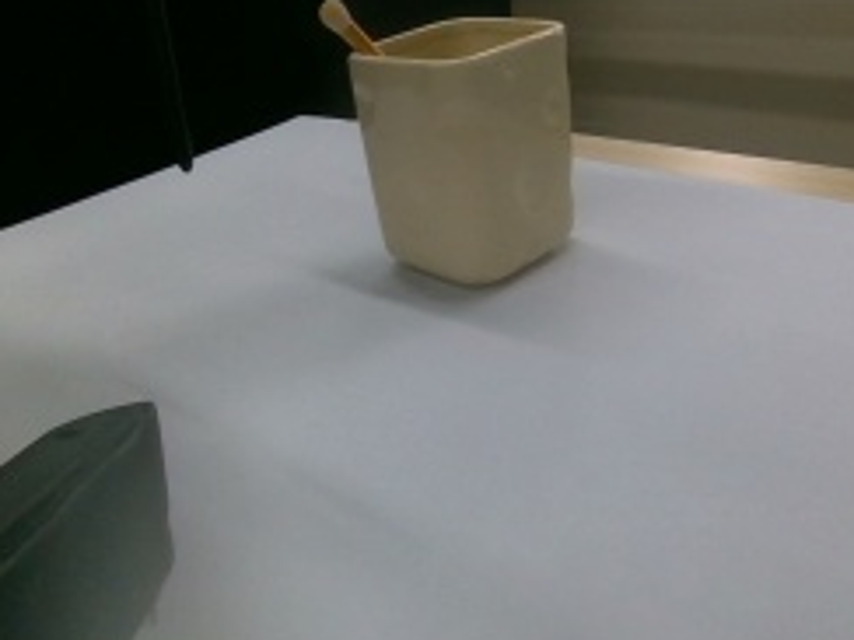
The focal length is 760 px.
Prompt: Would a ruler show the cream square ceramic cup as wider than 1.9 inches?
Response: yes

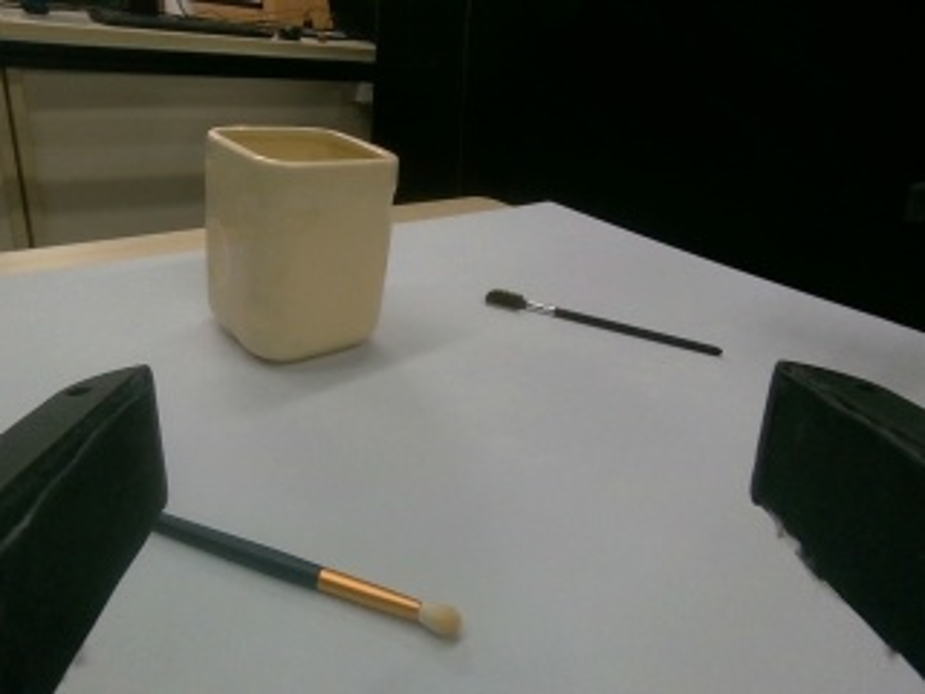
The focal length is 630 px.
Prompt: Would a ruler show the cream square cup as wider than 3 inches?
Response: yes

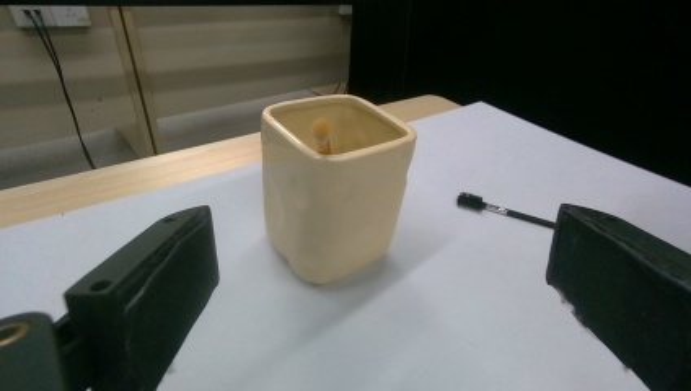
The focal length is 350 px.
Prompt: Would a ruler show the cup as wider than 2 inches?
Response: yes

